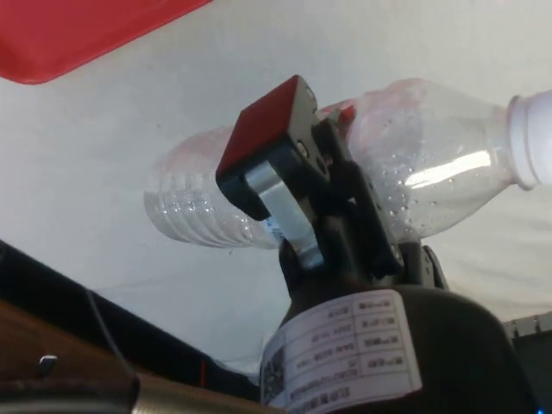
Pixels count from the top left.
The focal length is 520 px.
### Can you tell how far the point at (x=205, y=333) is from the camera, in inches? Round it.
36 inches

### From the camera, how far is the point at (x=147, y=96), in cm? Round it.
49 centimetres

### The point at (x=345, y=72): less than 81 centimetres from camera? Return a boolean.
true

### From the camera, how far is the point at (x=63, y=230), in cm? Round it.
65 centimetres

